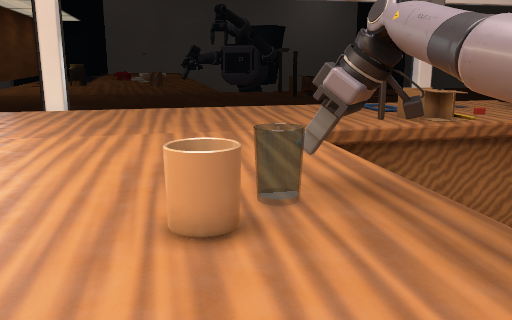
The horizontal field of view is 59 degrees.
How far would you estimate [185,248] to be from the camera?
0.465m

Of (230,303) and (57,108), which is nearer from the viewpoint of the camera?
(230,303)

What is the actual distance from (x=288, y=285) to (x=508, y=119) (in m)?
1.313

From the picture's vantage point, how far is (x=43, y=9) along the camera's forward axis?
5.367 feet

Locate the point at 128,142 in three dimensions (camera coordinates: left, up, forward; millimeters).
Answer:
(292, 40, 1046)

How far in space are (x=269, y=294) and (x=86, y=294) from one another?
0.150 m

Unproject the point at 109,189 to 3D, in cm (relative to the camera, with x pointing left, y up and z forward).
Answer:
(21.6, -4.3, 67.3)

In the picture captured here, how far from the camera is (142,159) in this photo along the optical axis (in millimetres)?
871

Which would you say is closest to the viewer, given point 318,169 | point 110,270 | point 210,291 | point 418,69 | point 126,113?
point 210,291

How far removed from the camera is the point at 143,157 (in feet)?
2.915

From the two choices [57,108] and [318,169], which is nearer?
[318,169]

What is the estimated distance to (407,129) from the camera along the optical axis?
1.313 metres

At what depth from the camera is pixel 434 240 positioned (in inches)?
19.08

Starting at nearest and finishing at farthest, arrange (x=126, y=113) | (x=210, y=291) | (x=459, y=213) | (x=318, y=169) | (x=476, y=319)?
(x=476, y=319) → (x=210, y=291) → (x=459, y=213) → (x=318, y=169) → (x=126, y=113)

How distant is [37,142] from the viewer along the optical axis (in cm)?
104.6

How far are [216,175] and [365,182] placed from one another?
31.8 centimetres

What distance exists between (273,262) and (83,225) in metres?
0.237

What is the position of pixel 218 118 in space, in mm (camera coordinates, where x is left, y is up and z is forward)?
(120, 132, 1458)

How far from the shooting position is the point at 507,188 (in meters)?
1.499

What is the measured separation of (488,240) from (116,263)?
38.2 centimetres

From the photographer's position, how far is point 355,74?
0.603m

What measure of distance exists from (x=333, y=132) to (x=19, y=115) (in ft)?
3.440

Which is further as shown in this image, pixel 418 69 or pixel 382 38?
pixel 418 69
